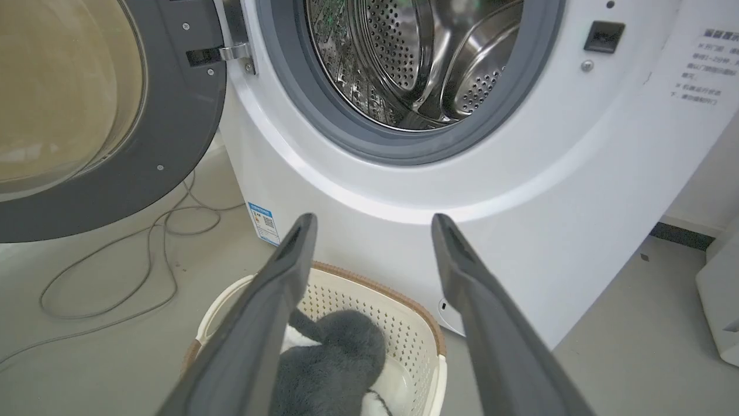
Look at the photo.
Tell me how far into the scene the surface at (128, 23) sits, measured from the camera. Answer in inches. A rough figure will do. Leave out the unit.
12
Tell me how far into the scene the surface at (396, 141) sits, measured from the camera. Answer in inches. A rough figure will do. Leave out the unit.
15
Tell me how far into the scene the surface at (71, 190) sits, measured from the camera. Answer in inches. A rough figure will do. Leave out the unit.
14
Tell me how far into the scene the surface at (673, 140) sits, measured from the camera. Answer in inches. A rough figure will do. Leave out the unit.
8
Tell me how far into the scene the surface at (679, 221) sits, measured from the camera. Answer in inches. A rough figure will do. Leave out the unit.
26
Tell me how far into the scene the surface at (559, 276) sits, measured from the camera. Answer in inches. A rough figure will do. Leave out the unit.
13
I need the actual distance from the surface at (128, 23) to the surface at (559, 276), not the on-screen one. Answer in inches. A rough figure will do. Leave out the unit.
22
